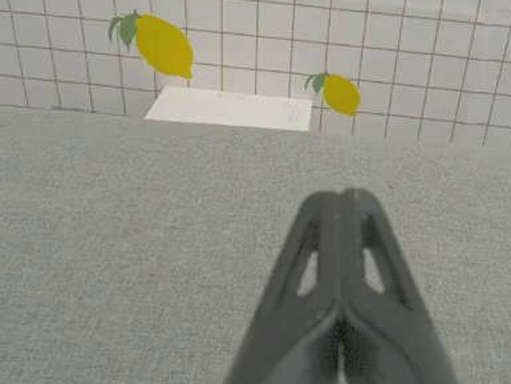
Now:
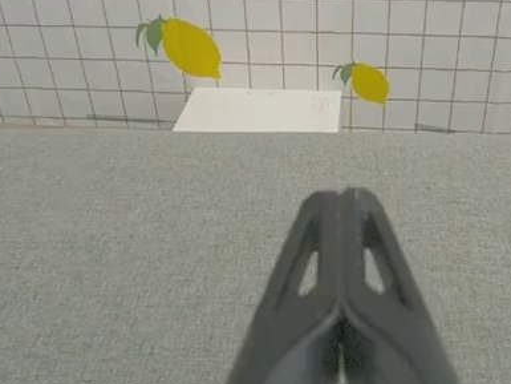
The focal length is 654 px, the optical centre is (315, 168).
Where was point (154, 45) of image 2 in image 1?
[127, 41]
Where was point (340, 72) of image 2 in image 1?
[312, 81]
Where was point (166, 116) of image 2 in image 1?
[134, 112]
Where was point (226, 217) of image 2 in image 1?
[186, 200]
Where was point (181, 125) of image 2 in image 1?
[148, 117]
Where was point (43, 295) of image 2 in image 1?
out of view
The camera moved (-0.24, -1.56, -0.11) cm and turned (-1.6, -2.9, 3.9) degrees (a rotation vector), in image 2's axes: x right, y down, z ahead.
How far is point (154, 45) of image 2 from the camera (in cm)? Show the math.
Match in image 1: (127, 41)
Lens distortion: small
Without the rotation = (127, 41) rotated by (1.6, 2.9, -3.9) degrees = (153, 36)
Parallax in y = 36 - 45 = -9 px, too small to triangulate
Depth by eye ~ 95.7 cm
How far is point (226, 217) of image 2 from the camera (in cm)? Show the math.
Match in image 1: (186, 200)
Lens distortion: small
Without the rotation = (186, 200) rotated by (1.6, 2.9, -3.9) degrees = (222, 189)
Parallax in y = 189 - 217 = -28 px
Pixels from centre = 189 - 168 = 21 px
Depth = (focal length * move down - pixels from centre * move ahead) / parallax = (654 * (-1.56) - 21 * (-0.11)) / (-28) = (-1020.24 - (-2.31)) / (-28) = -1017.93 / (-28) = 36.4 cm
